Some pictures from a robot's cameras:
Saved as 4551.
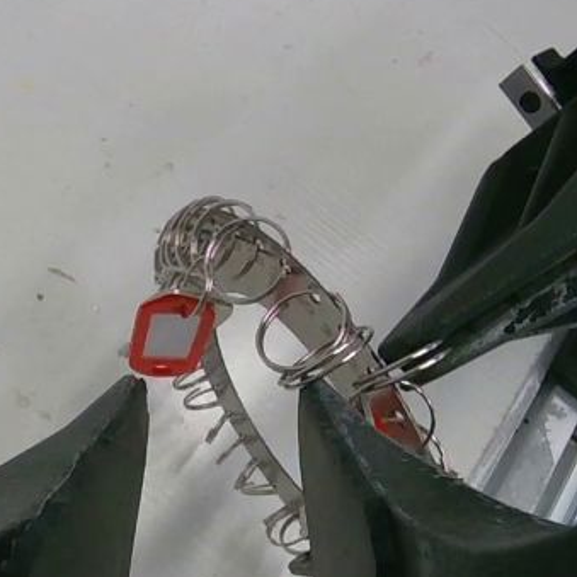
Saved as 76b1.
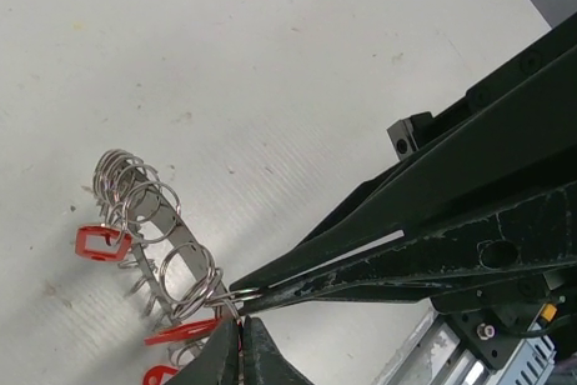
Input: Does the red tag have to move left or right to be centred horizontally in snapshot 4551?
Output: Right.
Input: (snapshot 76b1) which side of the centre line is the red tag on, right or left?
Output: Left.
